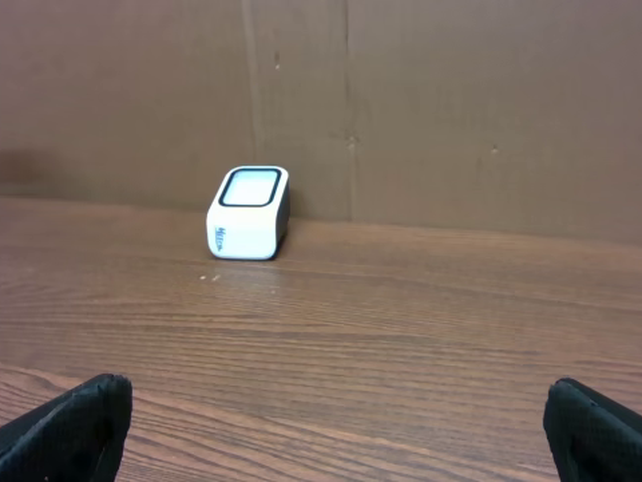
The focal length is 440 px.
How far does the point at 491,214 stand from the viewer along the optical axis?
586 mm

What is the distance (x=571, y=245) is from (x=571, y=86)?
197 mm

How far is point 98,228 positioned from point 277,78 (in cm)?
35.7

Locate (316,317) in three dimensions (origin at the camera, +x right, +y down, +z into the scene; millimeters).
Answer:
(-4, 77, 438)

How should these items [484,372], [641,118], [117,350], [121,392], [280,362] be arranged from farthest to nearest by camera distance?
[641,118] > [117,350] > [280,362] > [484,372] > [121,392]

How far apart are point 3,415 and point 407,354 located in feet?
1.071

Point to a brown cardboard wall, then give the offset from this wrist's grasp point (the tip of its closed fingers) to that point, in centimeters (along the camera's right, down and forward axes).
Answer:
[451,94], offset (16.1, -21.9, 44.4)

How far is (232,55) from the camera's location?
2.005 feet

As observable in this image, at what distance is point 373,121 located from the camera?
0.586 m

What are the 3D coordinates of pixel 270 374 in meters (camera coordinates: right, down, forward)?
(-0.042, 0.112, 0.368)

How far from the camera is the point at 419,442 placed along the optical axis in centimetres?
29.8

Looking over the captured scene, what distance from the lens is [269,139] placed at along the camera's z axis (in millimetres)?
647

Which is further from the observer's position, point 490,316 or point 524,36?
point 524,36

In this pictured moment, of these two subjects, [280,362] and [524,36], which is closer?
[280,362]

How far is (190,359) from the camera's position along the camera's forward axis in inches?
15.43

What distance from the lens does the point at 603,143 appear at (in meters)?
0.506

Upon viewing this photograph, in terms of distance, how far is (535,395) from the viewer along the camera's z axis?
1.074ft
